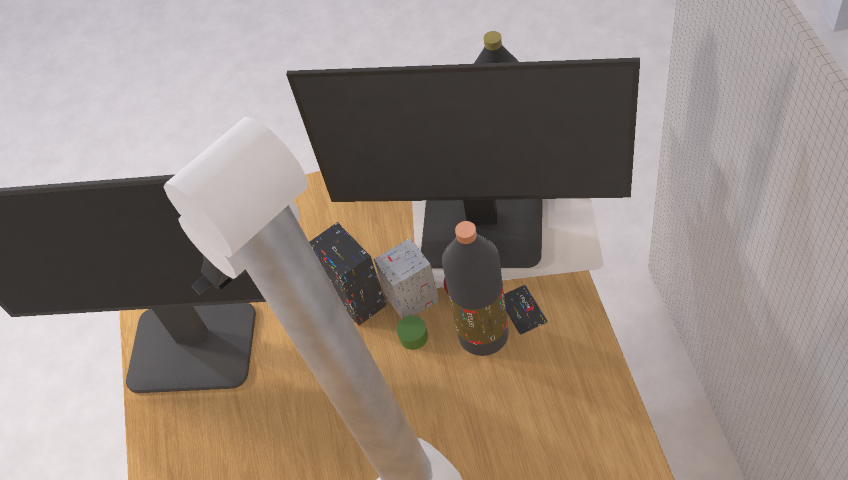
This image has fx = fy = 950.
- range the box at pixel (350, 272) to the bottle at pixel (476, 291) (m): 0.23
- 3D dist the point at (131, 394) to the card at pixel (523, 310) (m): 0.70
- the point at (131, 394) camera distance (m): 1.67
- the card at pixel (523, 310) distance from viewpoint (m): 1.66
- nearer to lens (the bottle at pixel (476, 291) / the point at (158, 342)): bottle at pixel (476, 291)
- the point at (606, 447) z-depth (m): 1.50
- sensor-to-box at pixel (350, 272) distance (m): 1.57
- measured depth of the point at (283, 376) (m): 1.65
